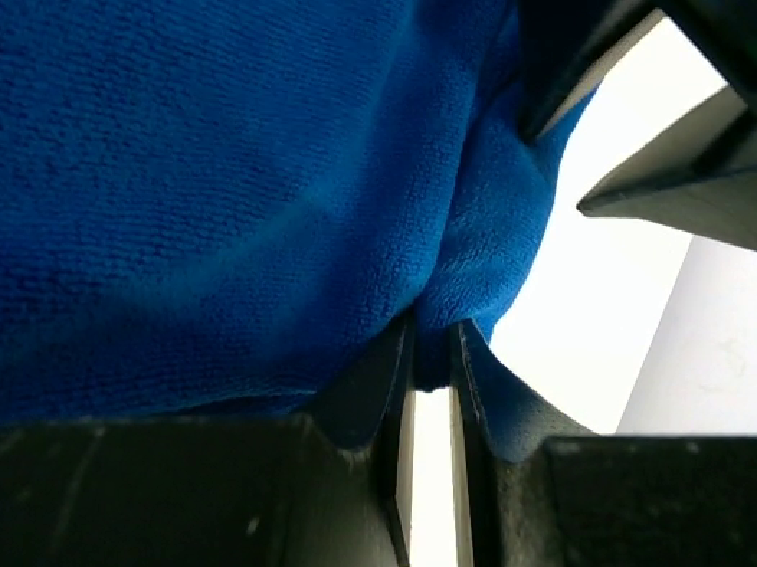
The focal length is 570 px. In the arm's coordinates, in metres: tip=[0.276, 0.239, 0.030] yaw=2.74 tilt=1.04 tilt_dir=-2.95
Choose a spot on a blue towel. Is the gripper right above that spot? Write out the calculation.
Blue towel: at (245, 150)
Spot straight below the gripper: (406, 315)
Offset right in the picture ≈ -0.043 m
Offset up in the picture ≈ 0.051 m
Picture right, in the arm's axes = (cos(yaw), sin(yaw)) = (cos(2.74), sin(2.74)) = (-0.920, 0.391)
Picture up, in the arm's axes = (-sin(yaw), cos(yaw)) = (-0.391, -0.920)
Move = offset right × picture right + offset up × picture up = -0.043 × (-0.920, 0.391) + 0.051 × (-0.391, -0.920) = (0.020, -0.064) m
Goal = tip + move = (0.276, 0.239) + (0.020, -0.064) = (0.296, 0.175) m
Distance to move = √(0.020² + (-0.064)²) = 0.067 m
Lined up (within 0.02 m)? 0.067 ≥ 0.02, so no
